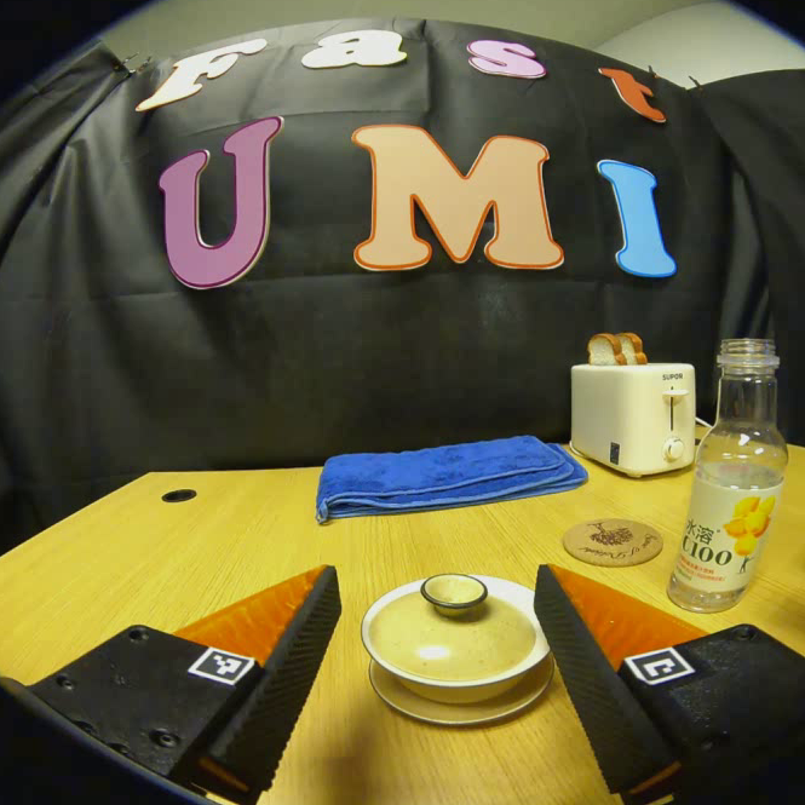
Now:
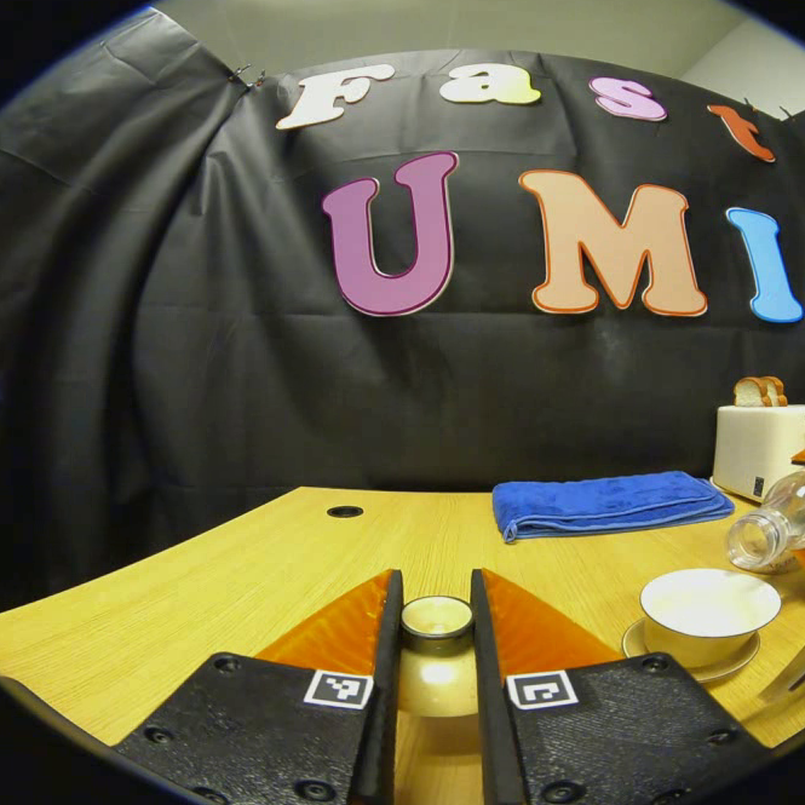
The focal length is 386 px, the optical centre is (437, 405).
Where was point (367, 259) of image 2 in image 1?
[193, 231]
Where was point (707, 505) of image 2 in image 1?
[551, 475]
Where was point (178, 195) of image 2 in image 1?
[35, 188]
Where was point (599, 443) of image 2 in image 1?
[438, 409]
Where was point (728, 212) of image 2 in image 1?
[599, 164]
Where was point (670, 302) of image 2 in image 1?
[517, 254]
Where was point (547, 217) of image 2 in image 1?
[378, 171]
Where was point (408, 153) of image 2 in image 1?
[247, 121]
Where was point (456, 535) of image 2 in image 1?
[274, 517]
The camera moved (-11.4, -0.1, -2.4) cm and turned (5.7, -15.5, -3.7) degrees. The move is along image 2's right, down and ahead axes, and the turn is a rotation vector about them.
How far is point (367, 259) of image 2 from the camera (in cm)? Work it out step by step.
Same point in image 1: (193, 231)
Lens distortion: too large to triangulate
Depth ≈ 64.3 cm
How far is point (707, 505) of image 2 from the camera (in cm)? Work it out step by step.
Same point in image 1: (551, 475)
Lens distortion: too large to triangulate
Depth ≈ 42.1 cm
